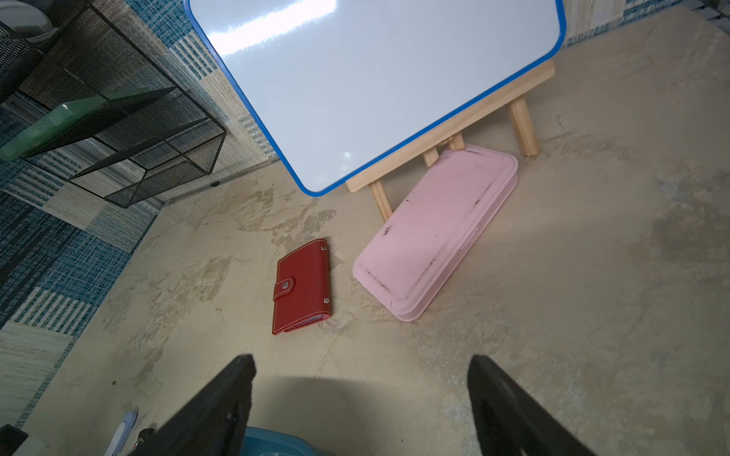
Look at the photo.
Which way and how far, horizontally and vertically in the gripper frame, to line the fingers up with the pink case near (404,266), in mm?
43mm right and 64mm down
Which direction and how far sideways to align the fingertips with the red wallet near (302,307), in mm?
72mm left
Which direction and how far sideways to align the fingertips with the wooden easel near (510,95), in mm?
143mm right
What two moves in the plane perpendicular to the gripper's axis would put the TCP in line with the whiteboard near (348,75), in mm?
15mm left and 99mm up
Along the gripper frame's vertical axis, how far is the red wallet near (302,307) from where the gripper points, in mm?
133mm down
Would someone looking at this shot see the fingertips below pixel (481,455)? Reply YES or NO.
NO
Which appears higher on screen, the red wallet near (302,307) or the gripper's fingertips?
the red wallet near (302,307)
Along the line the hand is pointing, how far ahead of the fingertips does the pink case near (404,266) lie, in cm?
15.5cm
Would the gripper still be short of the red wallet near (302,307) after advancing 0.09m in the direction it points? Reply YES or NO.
YES
